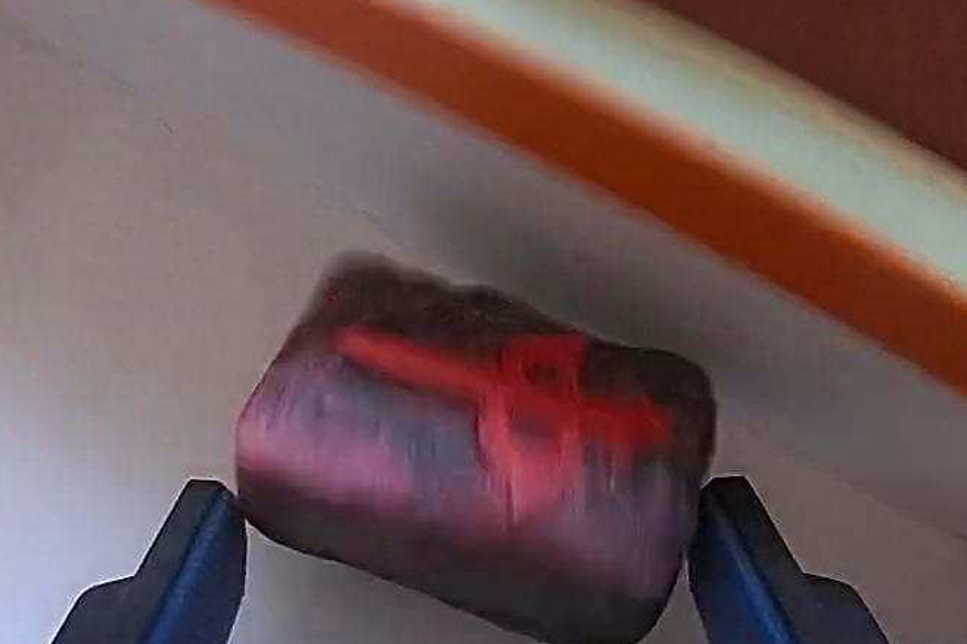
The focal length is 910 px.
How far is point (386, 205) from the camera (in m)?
0.152
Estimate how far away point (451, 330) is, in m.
0.108
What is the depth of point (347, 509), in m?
0.101
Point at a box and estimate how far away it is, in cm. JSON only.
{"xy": [465, 87], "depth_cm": 11.3}
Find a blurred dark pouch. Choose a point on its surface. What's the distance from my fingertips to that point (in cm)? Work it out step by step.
Where the fingertips would meet: pixel (473, 516), depth: about 12.9 cm
Blurred dark pouch: pixel (479, 470), depth: about 9.9 cm
Ahead = object depth - fingertip depth = 9.9 - 12.9 = -3.0 cm
Right of the fingertips: about 0.0 cm
Down from the fingertips: about -1.4 cm
Distance = sqrt(ahead^2 + right^2 + down^2) = sqrt((-3.0)^2 + 0.0^2 + (-1.4)^2) = 3.3 cm
